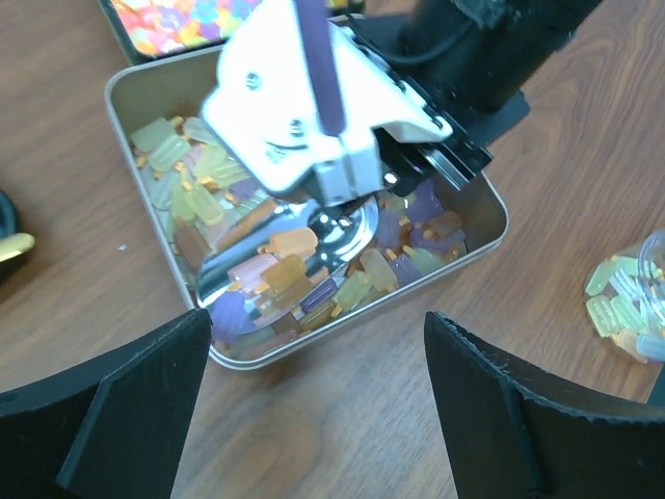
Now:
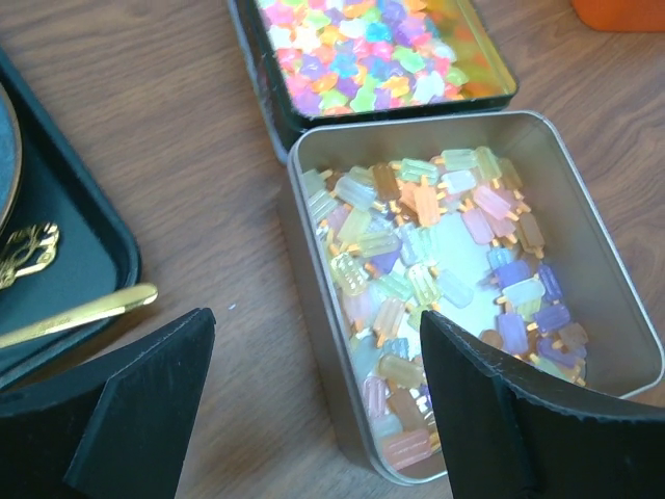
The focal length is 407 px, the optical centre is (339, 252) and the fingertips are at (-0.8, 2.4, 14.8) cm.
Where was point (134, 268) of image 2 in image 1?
[9, 223]
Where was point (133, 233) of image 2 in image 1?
[14, 197]
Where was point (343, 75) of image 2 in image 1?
[204, 20]
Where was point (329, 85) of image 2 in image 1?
[192, 32]
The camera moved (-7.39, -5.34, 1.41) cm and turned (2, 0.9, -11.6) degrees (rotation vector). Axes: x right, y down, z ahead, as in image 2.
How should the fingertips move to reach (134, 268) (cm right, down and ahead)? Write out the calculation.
In image 1: (9, 223)
Lens distortion: small
Corrected for the turn = (9, 223) rotated by (-2, -0.9, 11.6) degrees = (11, 170)
Shift in x = 11 − 134 = -123 px
Pixels from centre = 11 − 339 = -328 px
Depth = (focal length × move right − pixels from centre × move ahead) ÷ shift = (407 × (-7.39) − (-328) × 1.41) ÷ (-123) = (-3007.73 − (-462.48)) ÷ (-123) = -2545.25 ÷ (-123) = 20.7 cm
Right of the camera = (x − centre x) × depth ÷ focal length = (134 − 339) × 20.7 ÷ 407 = -10.4 cm
Down from the camera = (y − centre y) × depth ÷ focal length = (268 − 252) × 20.7 ÷ 407 = 0.8 cm
From the fingertips = (right, down, depth) − fingertips = (-10.4, 0.8, 20.7) − (-0.8, 2.4, 14.8) = (-9.6, -1.6, 5.9) cm
Would the fingertips close on that exact spot? no
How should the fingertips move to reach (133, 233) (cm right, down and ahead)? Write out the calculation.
In image 1: (14, 197)
Lens distortion: small
Corrected for the turn = (14, 197) rotated by (-2, -0.9, 11.6) degrees = (22, 146)
Shift in x = 22 − 133 = -111 px
Pixels from centre = 22 − 339 = -317 px
Depth = (focal length × move right − pixels from centre × move ahead) ÷ shift = (407 × (-7.39) − (-317) × 1.41) ÷ (-111) = (-3007.73 − (-446.97)) ÷ (-111) = -2560.76 ÷ (-111) = 23.1 cm
Right of the camera = (x − centre x) × depth ÷ focal length = (133 − 339) × 23.1 ÷ 407 = -11.7 cm
Down from the camera = (y − centre y) × depth ÷ focal length = (233 − 252) × 23.1 ÷ 407 = -1.1 cm
From the fingertips = (right, down, depth) − fingertips = (-11.7, -1.1, 23.1) − (-0.8, 2.4, 14.8) = (-10.9, -3.5, 8.3) cm
Would the fingertips close on that exact spot? no
